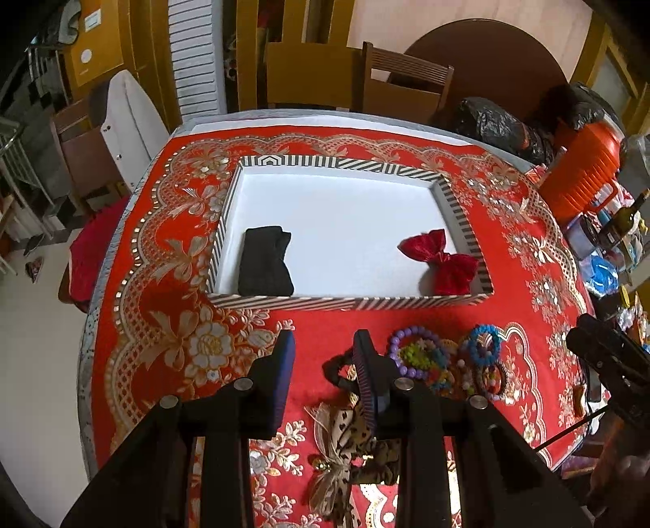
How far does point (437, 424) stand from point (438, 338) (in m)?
0.223

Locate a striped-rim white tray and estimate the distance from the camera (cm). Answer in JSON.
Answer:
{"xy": [349, 303], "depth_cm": 24.3}

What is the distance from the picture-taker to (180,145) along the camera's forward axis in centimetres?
40.1

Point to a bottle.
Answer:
[622,219]

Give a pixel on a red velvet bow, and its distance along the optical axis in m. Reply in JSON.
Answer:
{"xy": [441, 260], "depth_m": 0.294}

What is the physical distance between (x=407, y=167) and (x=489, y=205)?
8.25 inches

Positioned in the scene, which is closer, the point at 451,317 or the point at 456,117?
the point at 451,317

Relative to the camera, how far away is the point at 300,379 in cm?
22.6

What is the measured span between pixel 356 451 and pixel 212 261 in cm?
22.4

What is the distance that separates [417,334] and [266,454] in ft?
0.661

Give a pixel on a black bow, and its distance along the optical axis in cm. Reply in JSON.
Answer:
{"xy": [265, 262], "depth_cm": 24.4}

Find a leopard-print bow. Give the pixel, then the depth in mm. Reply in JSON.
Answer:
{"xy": [345, 447], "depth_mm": 173}

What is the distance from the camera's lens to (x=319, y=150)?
16.53 inches

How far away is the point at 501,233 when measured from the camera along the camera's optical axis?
377 millimetres

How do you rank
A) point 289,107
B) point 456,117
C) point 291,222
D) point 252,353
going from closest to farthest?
point 252,353
point 291,222
point 456,117
point 289,107

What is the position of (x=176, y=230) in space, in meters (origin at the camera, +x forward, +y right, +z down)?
(0.296, -0.204, -0.059)

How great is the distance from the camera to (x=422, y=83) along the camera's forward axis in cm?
77.5

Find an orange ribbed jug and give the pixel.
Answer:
(585, 167)

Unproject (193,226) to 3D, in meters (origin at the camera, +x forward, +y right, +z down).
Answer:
(0.302, -0.179, -0.062)

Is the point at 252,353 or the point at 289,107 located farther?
the point at 289,107

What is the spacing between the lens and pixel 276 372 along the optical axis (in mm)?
86

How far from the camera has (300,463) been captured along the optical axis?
0.182m

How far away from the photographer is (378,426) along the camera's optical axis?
0.066 metres
